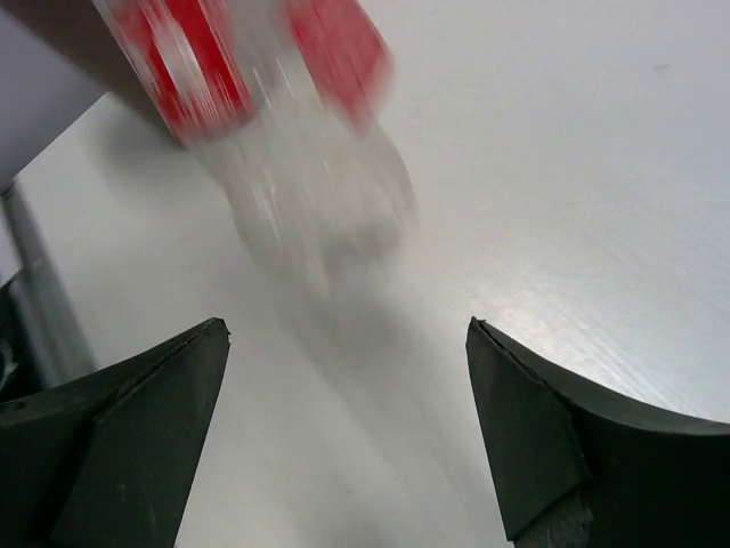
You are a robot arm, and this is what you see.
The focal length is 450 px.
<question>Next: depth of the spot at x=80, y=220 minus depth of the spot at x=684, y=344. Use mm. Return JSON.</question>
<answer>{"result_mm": 223}</answer>
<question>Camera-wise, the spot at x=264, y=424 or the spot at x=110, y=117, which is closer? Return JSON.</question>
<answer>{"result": "spot at x=264, y=424"}</answer>
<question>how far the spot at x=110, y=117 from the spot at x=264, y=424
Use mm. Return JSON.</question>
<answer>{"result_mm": 450}</answer>
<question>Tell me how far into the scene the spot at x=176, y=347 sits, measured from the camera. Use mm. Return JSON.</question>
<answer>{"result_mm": 112}</answer>
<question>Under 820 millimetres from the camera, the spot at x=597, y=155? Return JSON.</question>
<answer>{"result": true}</answer>
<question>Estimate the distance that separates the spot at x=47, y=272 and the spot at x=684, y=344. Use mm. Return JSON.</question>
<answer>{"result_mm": 597}</answer>
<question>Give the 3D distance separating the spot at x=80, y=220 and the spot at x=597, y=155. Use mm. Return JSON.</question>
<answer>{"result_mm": 530}</answer>
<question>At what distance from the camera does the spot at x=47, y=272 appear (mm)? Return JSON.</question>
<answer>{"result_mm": 491}</answer>
